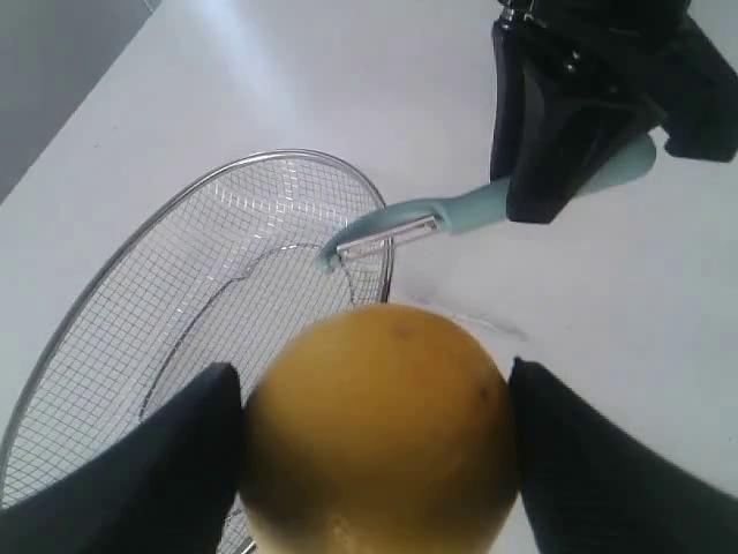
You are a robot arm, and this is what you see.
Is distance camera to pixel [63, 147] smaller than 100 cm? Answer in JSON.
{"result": true}

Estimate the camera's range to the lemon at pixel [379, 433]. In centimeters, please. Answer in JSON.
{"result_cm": 9.6}

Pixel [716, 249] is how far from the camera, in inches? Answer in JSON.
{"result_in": 13.7}

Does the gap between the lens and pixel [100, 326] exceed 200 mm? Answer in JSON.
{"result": true}

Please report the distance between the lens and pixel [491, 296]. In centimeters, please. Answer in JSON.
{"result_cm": 37.7}

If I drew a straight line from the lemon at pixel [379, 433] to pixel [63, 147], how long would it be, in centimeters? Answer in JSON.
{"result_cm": 59.0}

